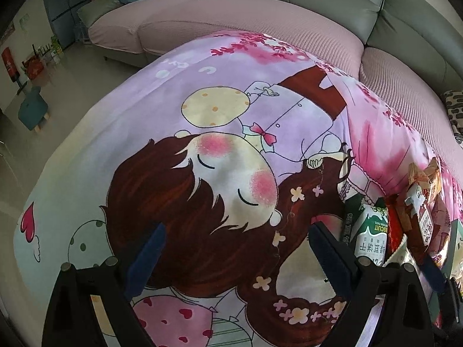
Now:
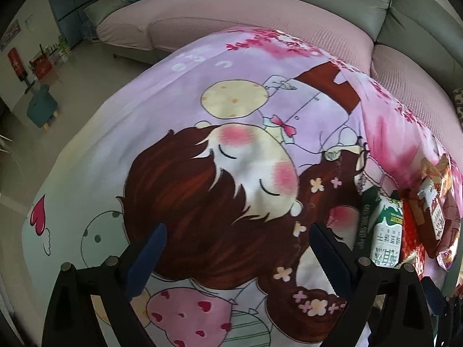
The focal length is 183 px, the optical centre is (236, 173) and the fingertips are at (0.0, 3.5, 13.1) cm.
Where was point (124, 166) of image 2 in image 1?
[107, 175]
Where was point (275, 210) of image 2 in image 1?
[254, 220]
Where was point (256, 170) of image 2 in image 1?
[234, 180]
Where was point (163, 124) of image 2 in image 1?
[145, 133]
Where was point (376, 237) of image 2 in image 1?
[359, 247]
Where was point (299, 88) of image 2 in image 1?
[282, 94]
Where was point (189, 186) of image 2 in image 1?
[168, 196]
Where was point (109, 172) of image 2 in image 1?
[93, 181]
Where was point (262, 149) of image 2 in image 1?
[241, 159]
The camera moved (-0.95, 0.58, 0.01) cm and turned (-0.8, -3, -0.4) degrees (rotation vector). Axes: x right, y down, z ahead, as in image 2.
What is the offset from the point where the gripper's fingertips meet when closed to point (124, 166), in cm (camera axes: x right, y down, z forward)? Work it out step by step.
Same point in image 1: (107, 175)
Lens distortion: too large to triangulate
Depth ≈ 14.2 cm
Right of the camera ≈ -10.1 cm
Down from the camera ≈ -0.5 cm
Offset = (right, down, depth) − fingertips = (-10.1, -0.5, 14.2) − (0.0, 3.5, 13.1) = (-10.1, -4.0, 1.1) cm
Would the fingertips close on that exact spot? no
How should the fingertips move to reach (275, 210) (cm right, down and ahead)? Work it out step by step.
Same point in image 1: (254, 220)
Lens distortion: small
Corrected for the turn = (254, 220) rotated by (0.8, 3, 0.4) degrees = (263, 218)
Disparity in x = 263 − 275 = -12 px
Pixels from centre = 263 − 236 = 27 px
Depth = (focal length × move right − pixels from centre × move ahead) ÷ disparity = (183 × (-0.95) − 27 × 0.01) ÷ (-12) = (-173.85 − 0.27) ÷ (-12) = -174.12 ÷ (-12) = 14.5 cm
Right of the camera ≈ 3.2 cm
Down from the camera ≈ 3.1 cm
Offset = (right, down, depth) − fingertips = (3.2, 3.1, 14.5) − (0.0, 3.5, 13.1) = (3.2, -0.4, 1.4) cm
Would the fingertips close on that exact spot? maybe
